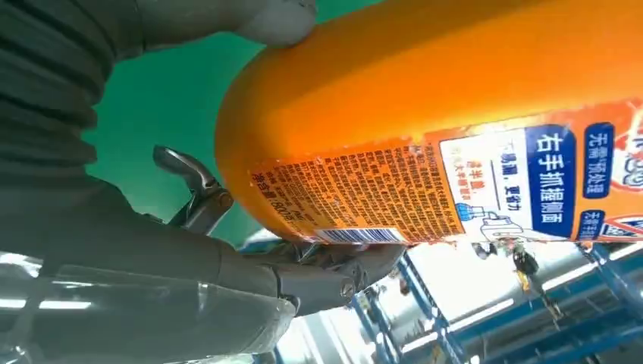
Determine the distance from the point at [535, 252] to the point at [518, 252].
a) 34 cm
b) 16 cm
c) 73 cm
b) 16 cm
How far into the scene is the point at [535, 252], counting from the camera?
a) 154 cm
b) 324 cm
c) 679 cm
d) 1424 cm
b) 324 cm
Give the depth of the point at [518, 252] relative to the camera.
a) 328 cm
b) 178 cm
a) 328 cm
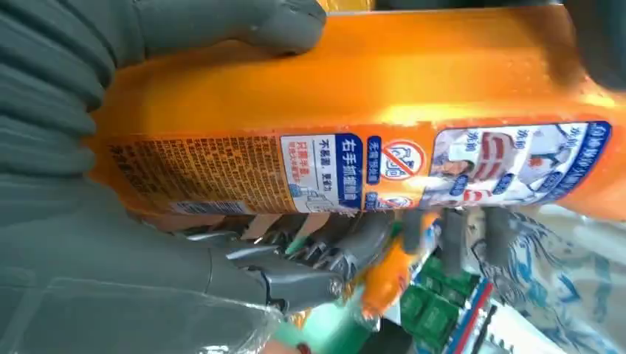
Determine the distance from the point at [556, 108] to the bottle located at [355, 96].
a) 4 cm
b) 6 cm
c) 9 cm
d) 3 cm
b) 6 cm
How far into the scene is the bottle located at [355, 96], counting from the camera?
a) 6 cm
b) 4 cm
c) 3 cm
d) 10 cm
d) 10 cm
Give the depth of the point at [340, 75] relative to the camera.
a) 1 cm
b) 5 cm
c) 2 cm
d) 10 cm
d) 10 cm
